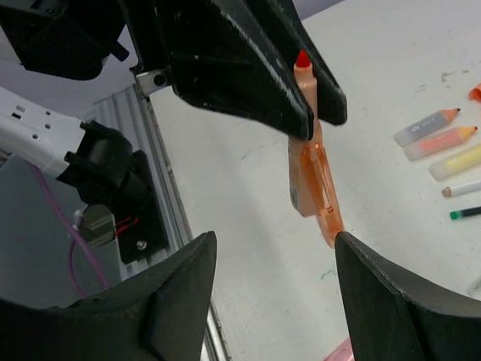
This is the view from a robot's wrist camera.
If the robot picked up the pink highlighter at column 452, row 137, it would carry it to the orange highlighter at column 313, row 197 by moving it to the left in the frame.
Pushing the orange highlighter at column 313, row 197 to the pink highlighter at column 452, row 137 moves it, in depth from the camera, farther
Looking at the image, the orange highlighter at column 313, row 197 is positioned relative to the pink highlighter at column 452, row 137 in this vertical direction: down.
